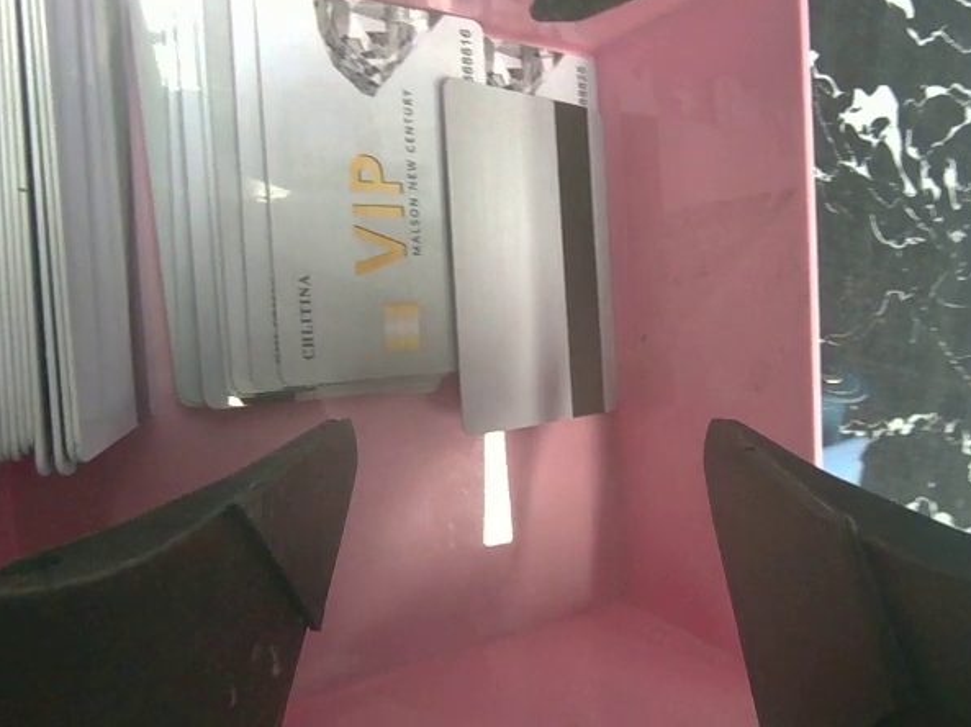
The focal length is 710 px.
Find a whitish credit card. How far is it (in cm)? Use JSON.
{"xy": [359, 56], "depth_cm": 15.8}
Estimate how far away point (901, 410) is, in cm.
30.4
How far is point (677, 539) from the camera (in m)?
0.194
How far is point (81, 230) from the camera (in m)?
0.132
